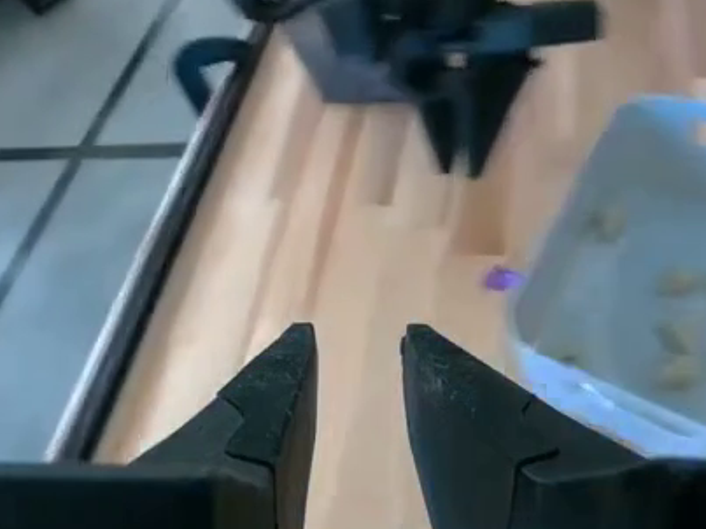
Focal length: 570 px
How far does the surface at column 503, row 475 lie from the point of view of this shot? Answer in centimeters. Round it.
7
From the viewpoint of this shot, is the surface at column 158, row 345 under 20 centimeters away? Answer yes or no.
no
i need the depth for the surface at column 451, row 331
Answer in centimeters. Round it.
40
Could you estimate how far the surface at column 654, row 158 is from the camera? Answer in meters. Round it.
0.39
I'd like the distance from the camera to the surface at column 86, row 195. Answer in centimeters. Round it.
195
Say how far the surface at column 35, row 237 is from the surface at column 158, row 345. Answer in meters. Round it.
1.74
